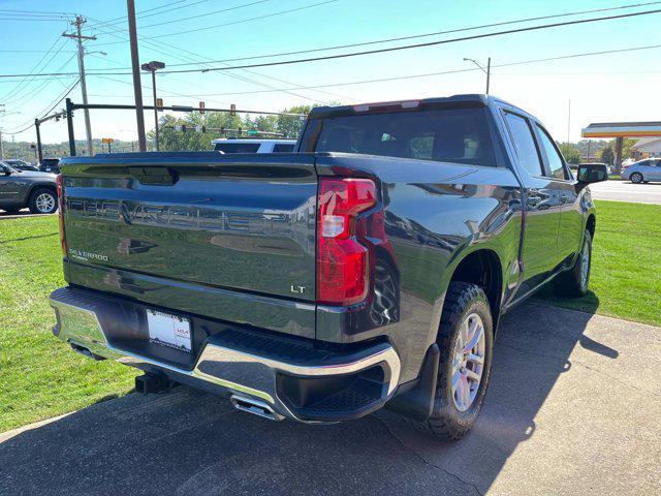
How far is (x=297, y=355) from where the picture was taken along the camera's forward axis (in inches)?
79.0

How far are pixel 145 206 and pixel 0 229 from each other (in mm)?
10416

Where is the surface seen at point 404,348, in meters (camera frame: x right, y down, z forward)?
(0.32, 0.44, 2.26)

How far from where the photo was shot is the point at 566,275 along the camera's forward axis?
5.61 m

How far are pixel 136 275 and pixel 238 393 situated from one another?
2.87 feet

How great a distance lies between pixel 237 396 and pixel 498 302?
73.4 inches

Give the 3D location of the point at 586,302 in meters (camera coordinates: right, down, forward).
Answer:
(2.88, 0.61, 5.79)

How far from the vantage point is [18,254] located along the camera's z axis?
8.14 meters

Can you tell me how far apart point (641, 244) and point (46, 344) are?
9.71 m

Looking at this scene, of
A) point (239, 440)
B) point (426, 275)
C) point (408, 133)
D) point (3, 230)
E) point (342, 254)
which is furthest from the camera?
point (3, 230)

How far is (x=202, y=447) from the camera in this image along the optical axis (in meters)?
2.83

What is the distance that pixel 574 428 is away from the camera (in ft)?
10.1

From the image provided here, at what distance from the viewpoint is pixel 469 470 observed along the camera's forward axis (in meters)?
2.67

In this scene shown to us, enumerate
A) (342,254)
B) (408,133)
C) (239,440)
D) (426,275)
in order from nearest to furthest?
(342,254)
(426,275)
(239,440)
(408,133)

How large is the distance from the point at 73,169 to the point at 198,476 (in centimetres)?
180

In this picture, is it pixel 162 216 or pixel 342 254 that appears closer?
pixel 342 254

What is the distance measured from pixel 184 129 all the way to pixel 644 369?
3747 cm

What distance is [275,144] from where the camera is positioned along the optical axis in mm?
12133

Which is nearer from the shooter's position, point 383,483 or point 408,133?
point 383,483

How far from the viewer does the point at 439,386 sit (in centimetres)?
263

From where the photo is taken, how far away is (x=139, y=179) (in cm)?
254

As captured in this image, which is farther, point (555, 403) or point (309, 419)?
point (555, 403)

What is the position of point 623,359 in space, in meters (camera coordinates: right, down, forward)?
(2.35, 0.89, 4.12)
